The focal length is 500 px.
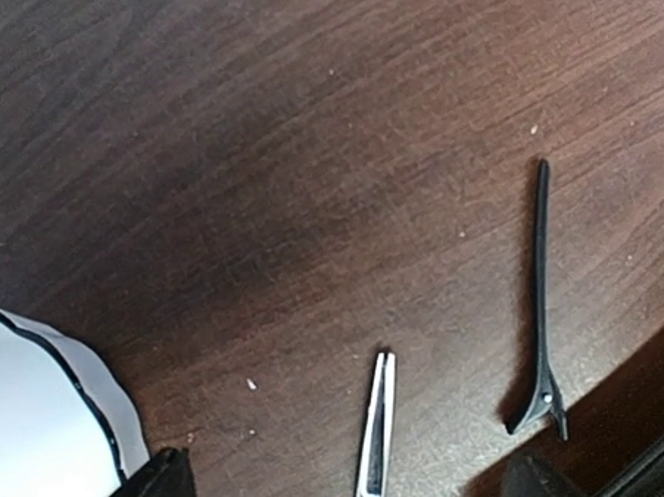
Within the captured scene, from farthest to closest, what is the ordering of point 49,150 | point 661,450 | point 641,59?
point 49,150 > point 641,59 > point 661,450

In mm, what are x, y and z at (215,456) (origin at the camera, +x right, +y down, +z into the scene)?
(-52, 93, 204)

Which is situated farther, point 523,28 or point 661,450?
point 523,28

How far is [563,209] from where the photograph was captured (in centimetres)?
19.4

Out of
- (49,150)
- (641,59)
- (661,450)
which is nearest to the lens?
(661,450)

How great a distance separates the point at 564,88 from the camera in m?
0.194

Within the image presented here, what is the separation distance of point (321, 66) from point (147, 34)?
0.086 m

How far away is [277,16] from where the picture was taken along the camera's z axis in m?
0.203

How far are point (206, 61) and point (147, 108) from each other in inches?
1.34

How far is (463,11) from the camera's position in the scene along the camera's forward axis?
19.7cm

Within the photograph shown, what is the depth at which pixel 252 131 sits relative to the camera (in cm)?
20.3

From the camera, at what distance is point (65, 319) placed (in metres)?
0.209

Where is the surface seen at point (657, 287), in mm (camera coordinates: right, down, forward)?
(146, 19, 190)

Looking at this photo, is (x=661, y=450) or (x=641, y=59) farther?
(x=641, y=59)

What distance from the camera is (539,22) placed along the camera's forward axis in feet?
0.638

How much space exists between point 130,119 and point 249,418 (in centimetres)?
14.2

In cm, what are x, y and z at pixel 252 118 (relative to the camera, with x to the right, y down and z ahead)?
(-3.4, -5.5, 20.4)

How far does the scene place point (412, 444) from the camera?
19.7 cm

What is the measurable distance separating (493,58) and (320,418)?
17.1cm

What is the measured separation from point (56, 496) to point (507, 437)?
214 millimetres

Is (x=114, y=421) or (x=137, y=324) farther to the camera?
(x=137, y=324)

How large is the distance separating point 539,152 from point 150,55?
0.180m

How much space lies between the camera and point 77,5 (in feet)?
0.694
